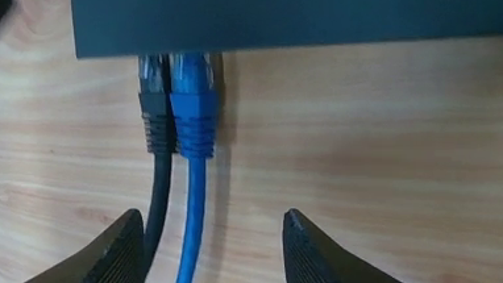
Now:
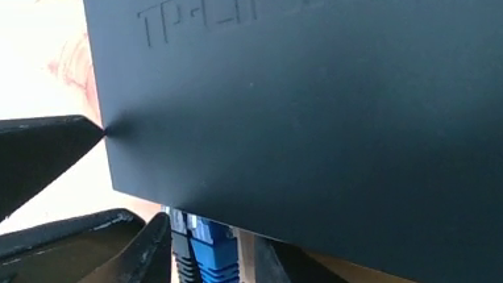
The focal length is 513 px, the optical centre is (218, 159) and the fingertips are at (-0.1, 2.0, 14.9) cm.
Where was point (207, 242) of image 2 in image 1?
[191, 93]
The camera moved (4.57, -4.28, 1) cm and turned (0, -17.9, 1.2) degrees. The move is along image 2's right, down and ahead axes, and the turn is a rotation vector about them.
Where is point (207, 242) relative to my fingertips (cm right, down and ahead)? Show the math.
Same point in image 1: (191, 93)
Lens distortion: small
Without the rotation = (191, 93) rotated by (0, 17.9, -1.2) degrees = (353, 90)
Shift in y = 90 - 242 = -152 px
Pixels from centre = 90 - 159 = -69 px
Depth = (focal length × move down - pixels from centre × move ahead) / shift = (513 × (-4.28) - (-69) × 1) / (-152) = (-2195.64 - (-69)) / (-152) = -2126.64 / (-152) = 14.0 cm
Right of the camera = (x - centre x) × depth / focal length = (207 - 218) × 14.0 / 513 = -0.3 cm
Down from the camera = (y - centre y) × depth / focal length = (242 - 159) × 14.0 / 513 = 2.3 cm
Offset = (right, down, depth) - fingertips = (-0.3, 2.3, 14.0) - (-0.1, 2.0, 14.9) = (-0.2, 0.3, -0.9) cm
Between the fingers? yes
